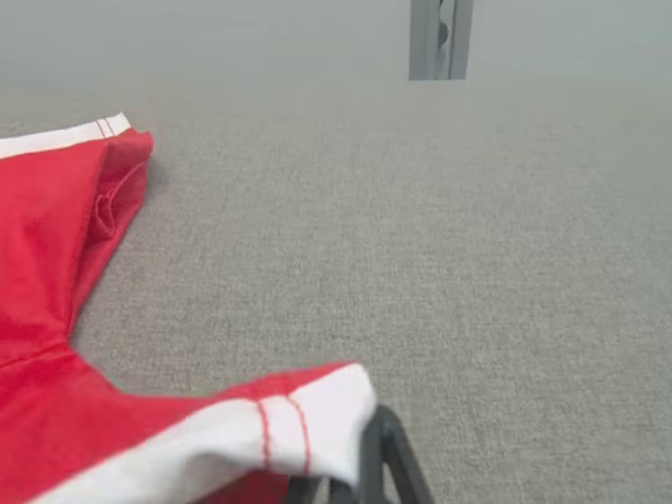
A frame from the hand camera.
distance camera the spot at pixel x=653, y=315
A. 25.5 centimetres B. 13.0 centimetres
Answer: A
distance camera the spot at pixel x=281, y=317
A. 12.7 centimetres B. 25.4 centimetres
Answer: B
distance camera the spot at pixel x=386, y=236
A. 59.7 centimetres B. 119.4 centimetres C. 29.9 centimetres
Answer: C
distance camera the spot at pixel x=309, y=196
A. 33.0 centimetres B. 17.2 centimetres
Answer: A
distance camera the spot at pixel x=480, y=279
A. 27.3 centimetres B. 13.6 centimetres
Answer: A
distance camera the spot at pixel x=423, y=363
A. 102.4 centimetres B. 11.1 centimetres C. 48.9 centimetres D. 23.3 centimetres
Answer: D
